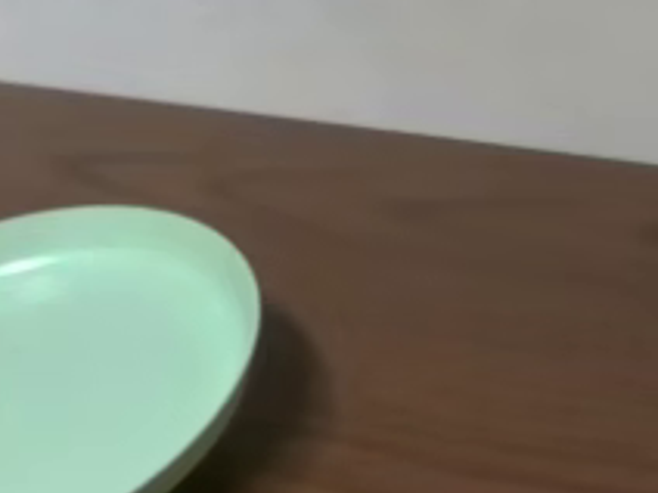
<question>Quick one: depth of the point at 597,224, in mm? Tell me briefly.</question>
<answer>Measured from the camera, the point at 597,224 is 538 millimetres away.</answer>
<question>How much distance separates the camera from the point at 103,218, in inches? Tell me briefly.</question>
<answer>The point at 103,218 appears at a camera distance of 17.1 inches.</answer>
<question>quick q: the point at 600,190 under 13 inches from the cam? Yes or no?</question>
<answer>No.</answer>
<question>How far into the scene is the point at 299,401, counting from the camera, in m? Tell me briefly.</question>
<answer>The point at 299,401 has a depth from the camera of 0.403 metres.</answer>
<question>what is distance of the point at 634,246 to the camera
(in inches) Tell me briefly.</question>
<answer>The range from the camera to the point at 634,246 is 20.4 inches.</answer>
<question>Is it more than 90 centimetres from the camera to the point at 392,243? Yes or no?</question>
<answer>No.</answer>
